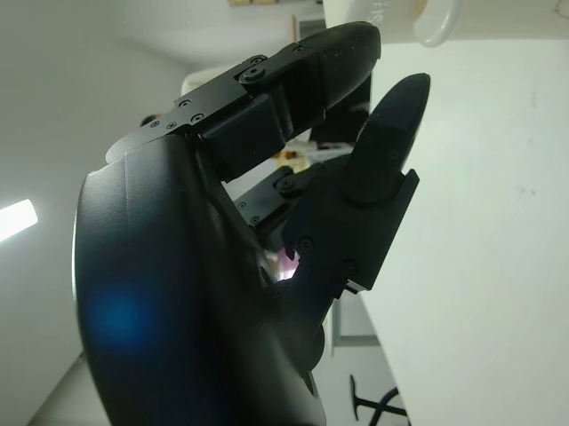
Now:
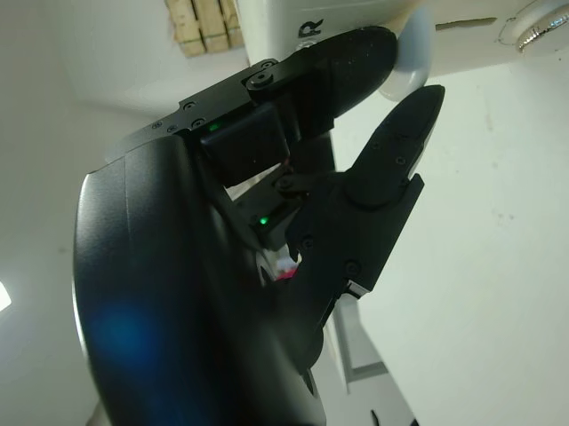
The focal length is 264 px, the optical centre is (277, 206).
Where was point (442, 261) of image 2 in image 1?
[455, 233]
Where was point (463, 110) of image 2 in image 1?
[512, 83]
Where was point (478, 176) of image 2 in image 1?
[511, 150]
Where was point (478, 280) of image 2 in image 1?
[486, 251]
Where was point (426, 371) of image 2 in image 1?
[415, 336]
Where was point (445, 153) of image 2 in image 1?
[484, 127]
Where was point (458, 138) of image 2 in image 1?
[500, 112]
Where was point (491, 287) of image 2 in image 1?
[497, 258]
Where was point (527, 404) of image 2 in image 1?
[506, 368]
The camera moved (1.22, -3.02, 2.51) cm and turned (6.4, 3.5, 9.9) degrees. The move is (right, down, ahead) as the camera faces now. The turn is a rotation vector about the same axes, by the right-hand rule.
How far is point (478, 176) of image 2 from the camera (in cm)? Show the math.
Same point in image 1: (511, 150)
Lens distortion: small
With the camera's turn undone = (511, 150) rotated by (-6.4, -3.5, -9.9) degrees = (469, 147)
Shift in y = 147 - 176 = -29 px
Pixels from centre = 147 - 206 = -59 px
Depth = (focal length · move down - pixels from centre · move ahead) / shift = (264 · (-3.02) - (-59) · 2.51) / (-29) = (-797.28 - (-148.09)) / (-29) = -649.19 / (-29) = 22.4 cm
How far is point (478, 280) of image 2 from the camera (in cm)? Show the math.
Same point in image 1: (486, 251)
Lens distortion: small
With the camera's turn undone = (486, 251) rotated by (-6.4, -3.5, -9.9) degrees = (471, 244)
Shift in y = 244 - 280 = -36 px
Pixels from centre = 244 - 206 = 38 px
Depth = (focal length · move down - pixels from centre · move ahead) / shift = (264 · (-3.02) - 38 · 2.51) / (-36) = (-797.28 - 95.38) / (-36) = -892.66 / (-36) = 24.8 cm
